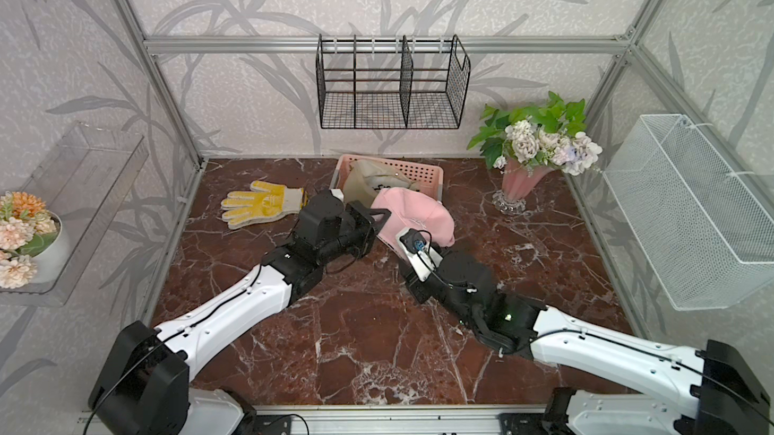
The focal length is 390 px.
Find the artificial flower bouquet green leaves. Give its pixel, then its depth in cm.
(526, 137), 85.5 cm
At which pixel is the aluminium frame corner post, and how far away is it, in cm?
(605, 92), 105.7 cm
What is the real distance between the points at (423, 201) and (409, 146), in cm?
39.9
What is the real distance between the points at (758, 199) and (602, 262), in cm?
40.9
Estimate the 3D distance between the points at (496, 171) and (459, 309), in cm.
41.1
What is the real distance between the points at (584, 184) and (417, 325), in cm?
71.7
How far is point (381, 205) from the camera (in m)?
0.806
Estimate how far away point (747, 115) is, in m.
0.701
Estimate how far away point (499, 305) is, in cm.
61.3
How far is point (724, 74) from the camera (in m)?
0.742
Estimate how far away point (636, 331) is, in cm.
91.0
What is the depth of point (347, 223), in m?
0.699
